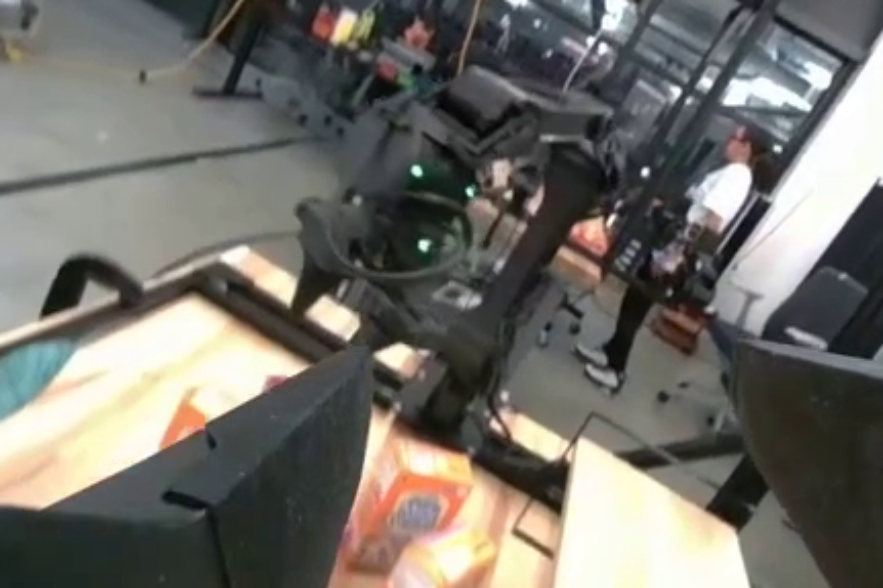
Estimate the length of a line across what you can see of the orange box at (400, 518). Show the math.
Physical size ~ 13.0 cm
Edges: (375, 570), (436, 447)
Apparent size = sqrt((436 - 375)**2 + (570 - 447)**2) = 137 px
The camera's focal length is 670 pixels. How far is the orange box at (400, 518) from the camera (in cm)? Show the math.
Distance from the camera = focal length * physical size / apparent size = 670 * 13.0 / 137 = 63.6 cm
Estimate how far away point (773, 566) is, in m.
2.636
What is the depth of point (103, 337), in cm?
70.6
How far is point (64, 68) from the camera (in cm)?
366.3
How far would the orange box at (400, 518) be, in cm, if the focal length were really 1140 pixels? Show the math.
Distance from the camera = focal length * physical size / apparent size = 1140 * 13.0 / 137 = 108.2 cm
